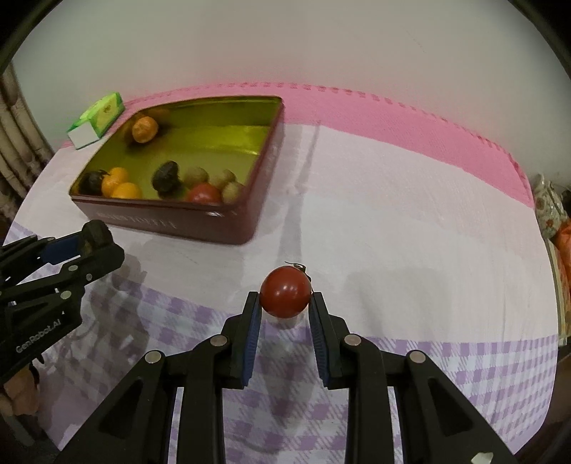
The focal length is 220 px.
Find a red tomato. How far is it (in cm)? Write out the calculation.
Location: (286, 289)
Endpoints: (271, 314), (300, 270)
Span in the image = sqrt((300 - 271)**2 + (314 - 270)**2) = 53 px
True span ~ 2.8 cm
Distance from the camera = focal length * true span / span in the image = 220 * 2.8 / 53 = 11.6 cm
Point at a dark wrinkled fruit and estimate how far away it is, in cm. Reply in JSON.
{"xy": [165, 177], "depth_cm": 19.6}
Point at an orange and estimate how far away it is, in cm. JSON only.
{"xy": [127, 190], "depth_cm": 18.0}
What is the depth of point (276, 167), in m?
0.226
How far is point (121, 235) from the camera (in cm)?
18.8
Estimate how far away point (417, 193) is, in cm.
21.1
